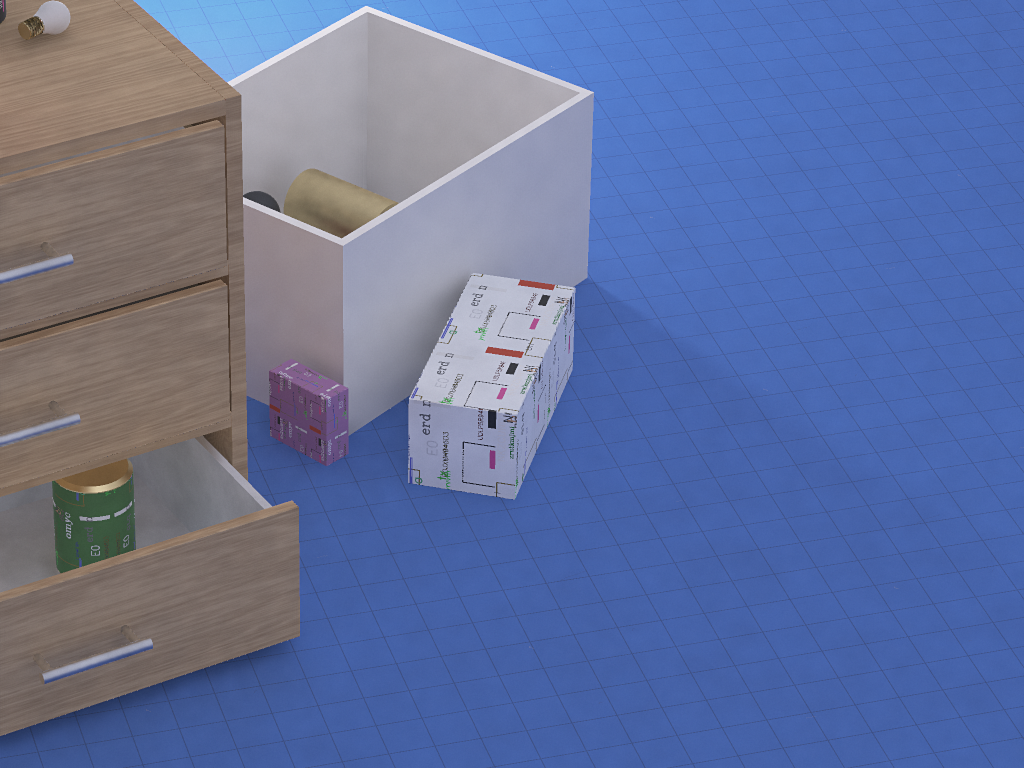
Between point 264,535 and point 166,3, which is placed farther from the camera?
point 166,3

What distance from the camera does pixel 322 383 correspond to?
390.9 cm

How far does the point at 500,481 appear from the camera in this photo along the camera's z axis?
3876 mm

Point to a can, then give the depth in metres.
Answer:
[94,515], 3.671 metres

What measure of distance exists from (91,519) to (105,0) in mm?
470

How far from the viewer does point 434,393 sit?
386.0 centimetres

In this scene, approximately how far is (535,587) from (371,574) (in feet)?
0.505

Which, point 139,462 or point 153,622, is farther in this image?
point 139,462

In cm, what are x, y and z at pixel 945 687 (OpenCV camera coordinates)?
(39.1, 27.3, 364.4)

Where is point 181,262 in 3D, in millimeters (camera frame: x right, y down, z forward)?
(-290, -107, 3550)

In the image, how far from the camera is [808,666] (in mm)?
3666

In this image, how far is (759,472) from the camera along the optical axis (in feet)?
12.903

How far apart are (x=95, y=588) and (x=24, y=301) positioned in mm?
256

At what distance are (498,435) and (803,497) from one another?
11.96 inches

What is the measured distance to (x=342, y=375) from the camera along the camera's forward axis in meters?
3.928

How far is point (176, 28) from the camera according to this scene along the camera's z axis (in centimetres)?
469.3

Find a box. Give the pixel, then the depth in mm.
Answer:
[491,386], 3872 mm

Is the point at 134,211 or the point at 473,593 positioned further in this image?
the point at 473,593

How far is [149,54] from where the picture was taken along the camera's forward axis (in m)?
3.573
